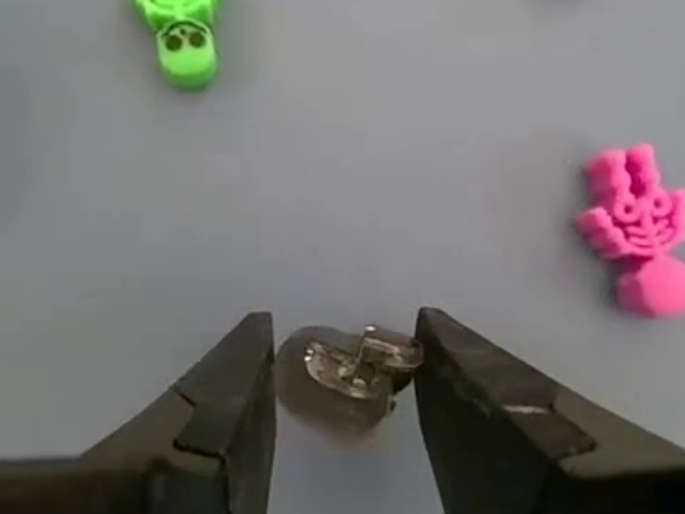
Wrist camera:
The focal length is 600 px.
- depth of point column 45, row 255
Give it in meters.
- 0.120 m
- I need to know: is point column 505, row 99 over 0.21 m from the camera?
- no
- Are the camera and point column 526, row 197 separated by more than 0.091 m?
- yes
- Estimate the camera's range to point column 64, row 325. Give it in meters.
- 0.119 m
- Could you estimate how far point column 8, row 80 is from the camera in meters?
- 0.123 m
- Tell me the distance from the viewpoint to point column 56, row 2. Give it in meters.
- 0.125 m
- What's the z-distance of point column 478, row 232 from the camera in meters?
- 0.130 m
